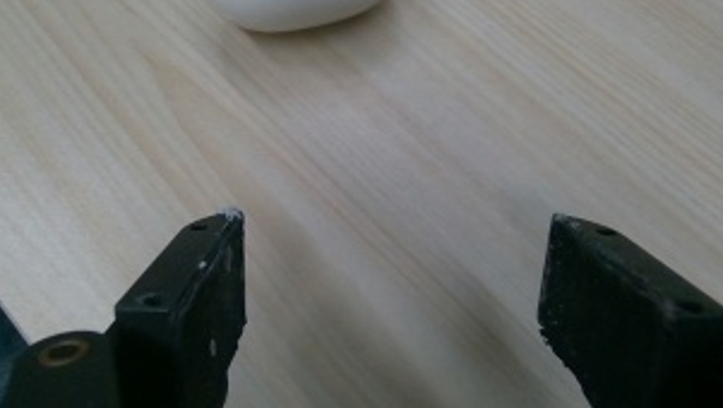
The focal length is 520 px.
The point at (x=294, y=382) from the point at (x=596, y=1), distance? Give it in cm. Roughly 13.4 cm.
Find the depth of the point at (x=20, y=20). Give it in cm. The camera is 14.7 cm from the point at (x=20, y=20).
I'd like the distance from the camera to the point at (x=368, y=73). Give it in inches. It's 5.7 in away.
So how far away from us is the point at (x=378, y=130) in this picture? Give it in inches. Around 5.5 in.
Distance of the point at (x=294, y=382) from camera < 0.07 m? No.
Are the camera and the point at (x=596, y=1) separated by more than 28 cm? No.
